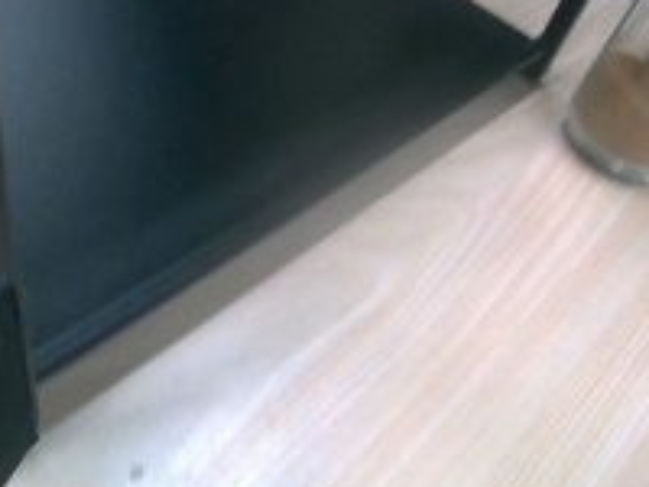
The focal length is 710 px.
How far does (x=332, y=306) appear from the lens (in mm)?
233

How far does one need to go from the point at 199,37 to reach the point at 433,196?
0.12 m

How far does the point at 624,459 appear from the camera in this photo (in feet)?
0.73

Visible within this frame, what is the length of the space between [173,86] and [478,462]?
0.564 ft

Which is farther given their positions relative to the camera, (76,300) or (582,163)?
(582,163)

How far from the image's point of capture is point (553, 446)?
22.0 cm

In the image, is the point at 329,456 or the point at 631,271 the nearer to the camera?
the point at 329,456

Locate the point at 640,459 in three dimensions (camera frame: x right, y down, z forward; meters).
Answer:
(0.100, 0.068, 0.225)

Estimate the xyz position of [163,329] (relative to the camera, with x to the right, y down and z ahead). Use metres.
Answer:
(-0.049, 0.026, 0.212)

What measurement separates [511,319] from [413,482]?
7.4 cm

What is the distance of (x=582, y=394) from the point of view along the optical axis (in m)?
0.24

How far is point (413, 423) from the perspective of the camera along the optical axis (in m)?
0.21

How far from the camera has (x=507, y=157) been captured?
30.5 cm

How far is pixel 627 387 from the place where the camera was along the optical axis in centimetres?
24.2

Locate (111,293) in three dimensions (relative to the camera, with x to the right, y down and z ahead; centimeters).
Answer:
(-6.3, 1.5, 20.5)

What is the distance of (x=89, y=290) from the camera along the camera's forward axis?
0.20 metres

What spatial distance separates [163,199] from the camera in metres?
0.23

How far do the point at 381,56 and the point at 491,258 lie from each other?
0.11 m

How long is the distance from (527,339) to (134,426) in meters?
0.13

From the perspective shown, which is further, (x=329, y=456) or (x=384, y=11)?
(x=384, y=11)
